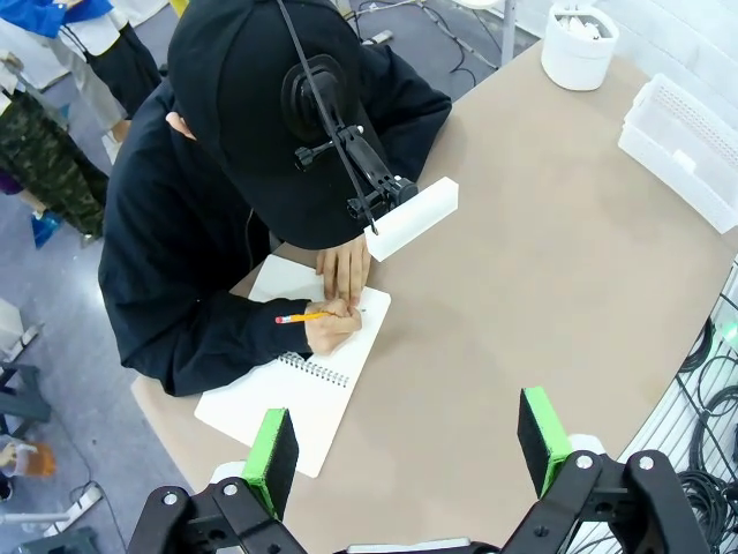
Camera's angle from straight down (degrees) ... 22 degrees
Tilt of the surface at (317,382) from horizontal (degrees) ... 1 degree
